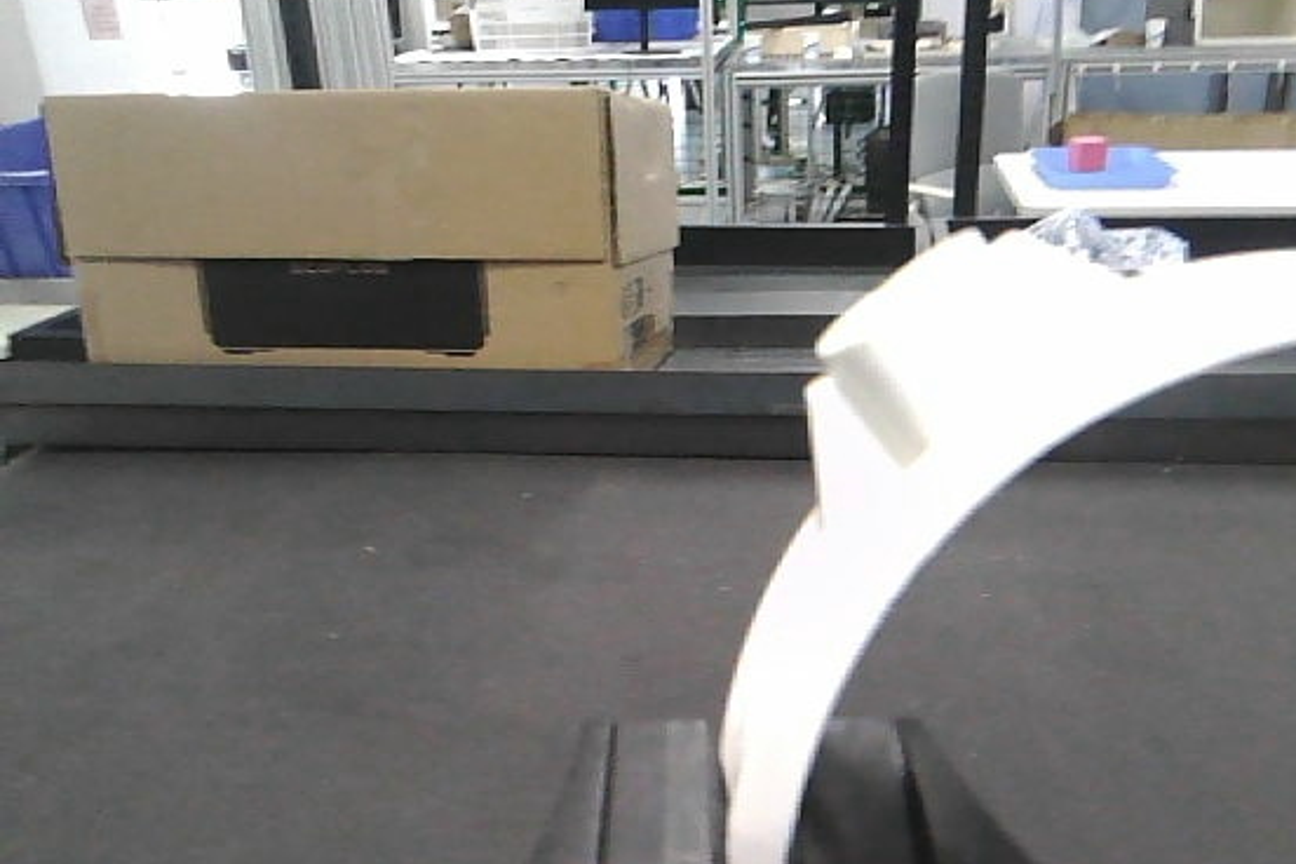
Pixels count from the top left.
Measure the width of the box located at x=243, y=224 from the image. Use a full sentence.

Edge to edge, the box located at x=243, y=224 spans 21.5 cm.

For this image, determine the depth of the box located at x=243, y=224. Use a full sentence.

Looking through the camera, the box located at x=243, y=224 is about 94.5 cm away.

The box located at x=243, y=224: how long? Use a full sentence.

Measured along its longest side, the box located at x=243, y=224 is about 51.3 cm.

